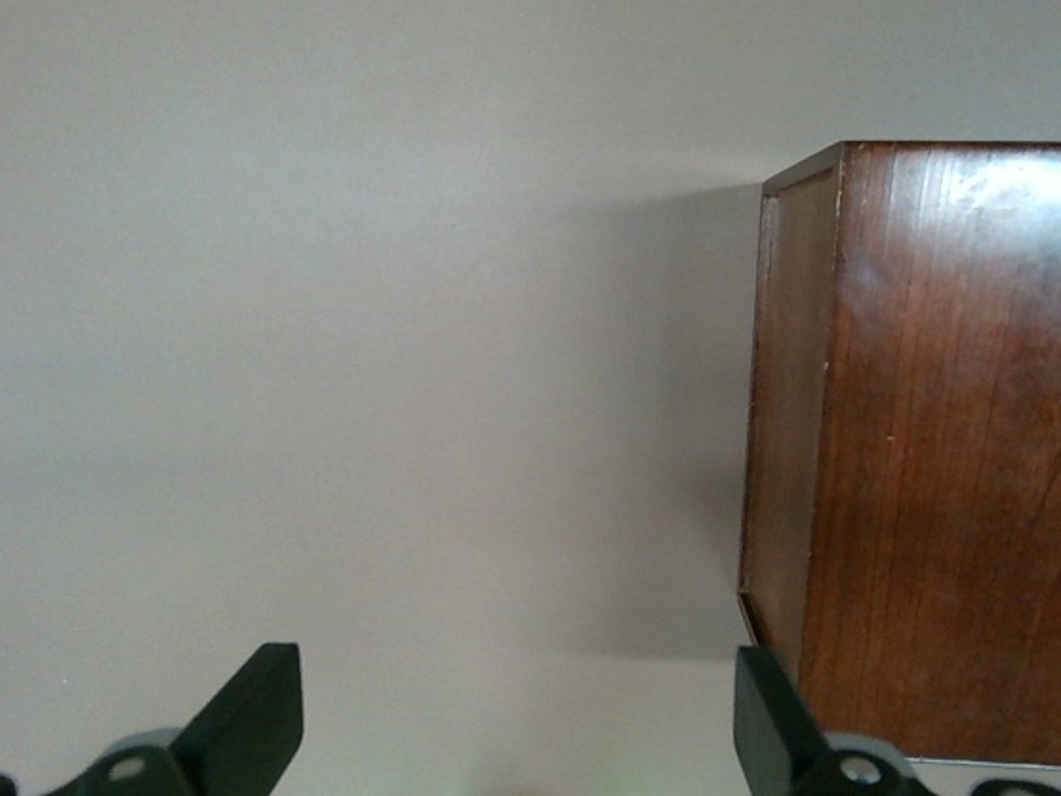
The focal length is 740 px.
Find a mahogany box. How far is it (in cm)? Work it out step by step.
Pixel: (959, 456)
Endpoints: (953, 143), (953, 756)
Apparent size = 756 - 143 = 613 px
Actual size: about 33.7 cm
Depth = focal length * actual size / apparent size = 740 * 33.7 / 613 = 40.7 cm
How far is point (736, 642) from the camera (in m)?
0.65
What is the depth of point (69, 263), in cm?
62.4
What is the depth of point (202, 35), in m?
0.58
